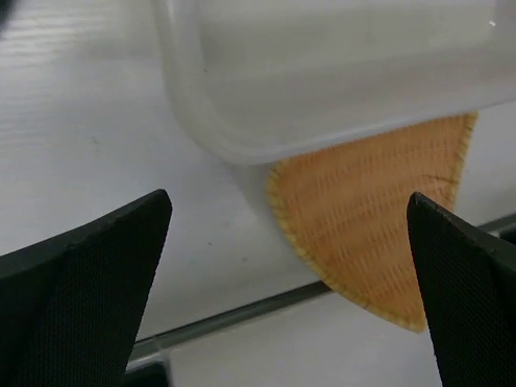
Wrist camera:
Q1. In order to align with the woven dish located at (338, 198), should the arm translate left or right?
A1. right

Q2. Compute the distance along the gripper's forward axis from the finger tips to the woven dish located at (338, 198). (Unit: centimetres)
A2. 12.9 centimeters

